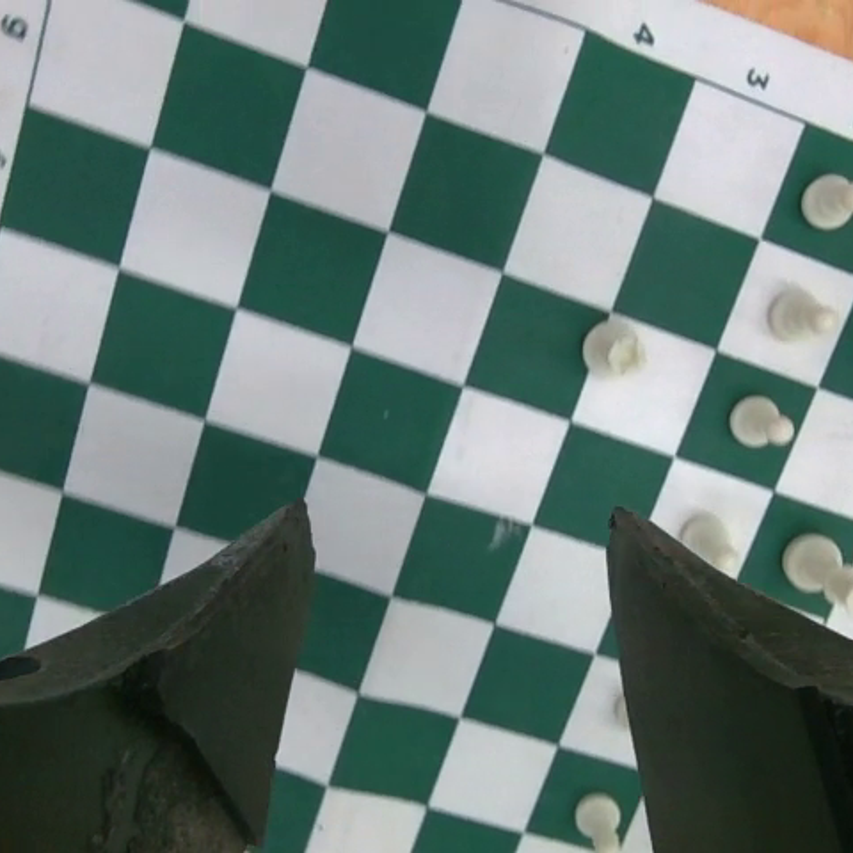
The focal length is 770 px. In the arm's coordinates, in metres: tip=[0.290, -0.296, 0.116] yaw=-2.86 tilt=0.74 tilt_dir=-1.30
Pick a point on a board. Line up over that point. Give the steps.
Board: at (304, 212)
Where the gripper would land: (456, 440)
Gap right in the picture: about -0.046 m
Gap up in the picture: about 0.070 m
Picture right, in the arm's axes = (cos(yaw), sin(yaw)) = (cos(-2.86), sin(-2.86)) = (-0.961, -0.278)
Picture up, in the arm's axes = (-sin(yaw), cos(yaw)) = (0.278, -0.961)
Move = gap right * picture right + gap up * picture up = -0.046 * (-0.961, -0.278) + 0.070 * (0.278, -0.961) = (0.064, -0.054) m
Target = tip + move = (0.290, -0.296) + (0.064, -0.054) = (0.354, -0.350) m
Length of the move = sqrt(0.064^2 + (-0.054)^2) = 0.084 m
Lined up already (within 0.02 m)? 0.084 >= 0.02, so no
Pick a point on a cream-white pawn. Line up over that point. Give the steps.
Cream-white pawn: at (759, 425)
Where the gripper would land: (456, 440)
Gap right in the picture: about 0.099 m
Gap up in the picture: about 0.006 m
Picture right, in the arm's axes = (cos(yaw), sin(yaw)) = (cos(-2.86), sin(-2.86)) = (-0.961, -0.278)
Picture up, in the arm's axes = (-sin(yaw), cos(yaw)) = (0.278, -0.961)
Move = gap right * picture right + gap up * picture up = 0.099 * (-0.961, -0.278) + 0.006 * (0.278, -0.961) = (-0.093, -0.033) m
Target = tip + move = (0.290, -0.296) + (-0.093, -0.033) = (0.197, -0.329) m
Length of the move = sqrt((-0.093)^2 + (-0.033)^2) = 0.099 m
Lined up already (within 0.02 m)? 0.099 >= 0.02, so no
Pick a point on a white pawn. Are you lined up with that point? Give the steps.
White pawn: at (837, 196)
Where the gripper would land: (456, 440)
Gap right in the picture: about 0.113 m
Gap up in the picture: about 0.077 m
Picture right, in the arm's axes = (cos(yaw), sin(yaw)) = (cos(-2.86), sin(-2.86)) = (-0.961, -0.278)
Picture up, in the arm's axes = (-sin(yaw), cos(yaw)) = (0.278, -0.961)
Move = gap right * picture right + gap up * picture up = 0.113 * (-0.961, -0.278) + 0.077 * (0.278, -0.961) = (-0.087, -0.105) m
Target = tip + move = (0.290, -0.296) + (-0.087, -0.105) = (0.203, -0.401) m
Length of the move = sqrt((-0.087)^2 + (-0.105)^2) = 0.136 m
Lined up (within 0.02 m)? 0.136 >= 0.02, so no
